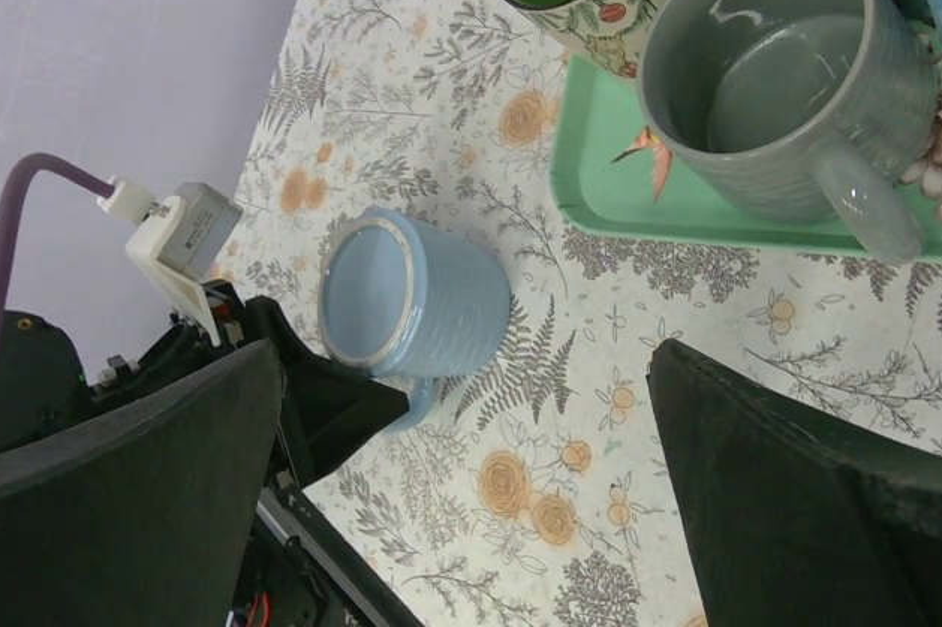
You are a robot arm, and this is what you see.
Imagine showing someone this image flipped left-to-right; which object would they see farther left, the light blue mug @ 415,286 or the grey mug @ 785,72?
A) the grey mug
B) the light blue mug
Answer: A)
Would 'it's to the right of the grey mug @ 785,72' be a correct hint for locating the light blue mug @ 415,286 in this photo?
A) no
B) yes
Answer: A)
